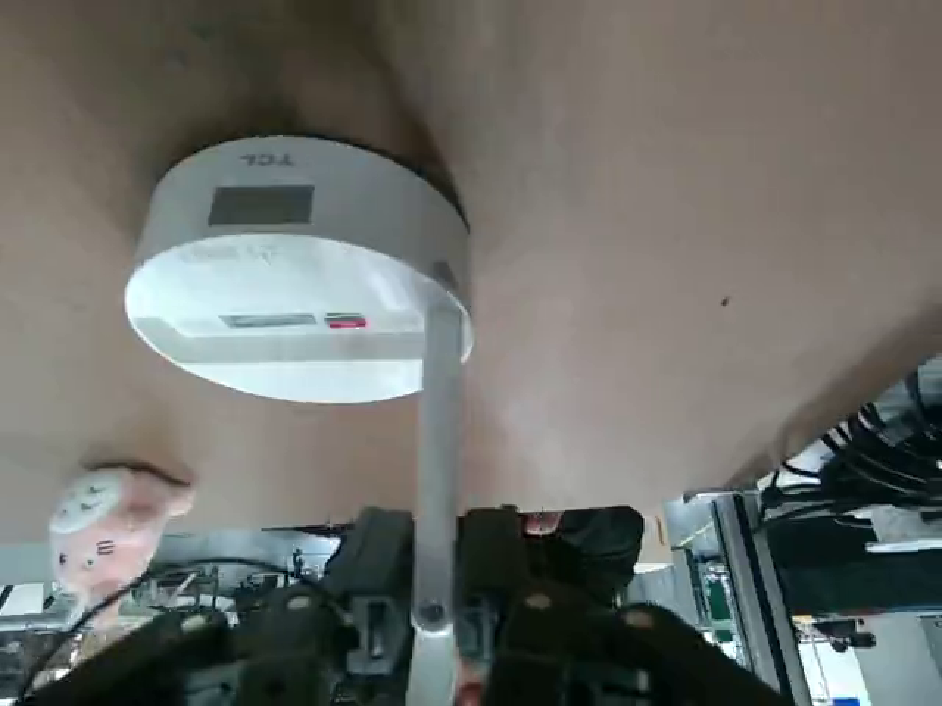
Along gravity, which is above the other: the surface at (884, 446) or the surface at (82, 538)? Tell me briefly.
It's the surface at (82, 538).
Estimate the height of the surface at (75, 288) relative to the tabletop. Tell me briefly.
It's 0 mm up.
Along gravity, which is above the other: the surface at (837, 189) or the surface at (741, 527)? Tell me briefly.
The surface at (741, 527) is higher.
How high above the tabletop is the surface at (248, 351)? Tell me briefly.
Its height is 31 mm.
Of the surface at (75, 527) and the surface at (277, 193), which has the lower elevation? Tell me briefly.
It's the surface at (277, 193).
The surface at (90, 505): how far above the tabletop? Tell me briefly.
It's 34 mm up.
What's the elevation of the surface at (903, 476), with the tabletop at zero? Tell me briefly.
It's 40 mm up.
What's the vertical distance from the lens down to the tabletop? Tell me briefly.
It's 138 mm up.
